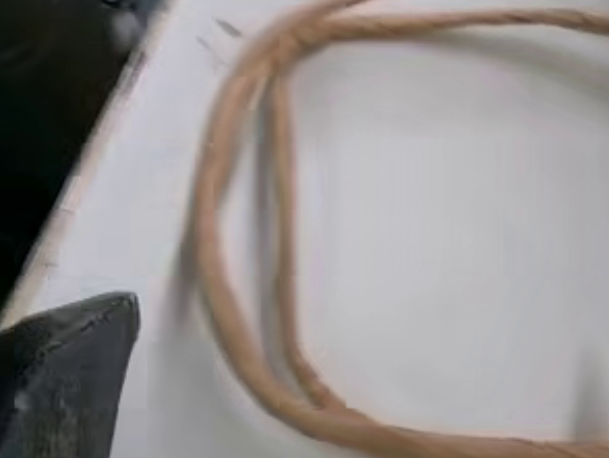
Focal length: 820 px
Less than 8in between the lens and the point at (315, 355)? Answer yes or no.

Yes

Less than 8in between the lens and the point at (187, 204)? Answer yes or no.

Yes

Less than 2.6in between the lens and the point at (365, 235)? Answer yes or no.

No

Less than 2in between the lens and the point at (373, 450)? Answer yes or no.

No

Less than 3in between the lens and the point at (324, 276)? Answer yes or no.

No

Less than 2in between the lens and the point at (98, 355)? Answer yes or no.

No

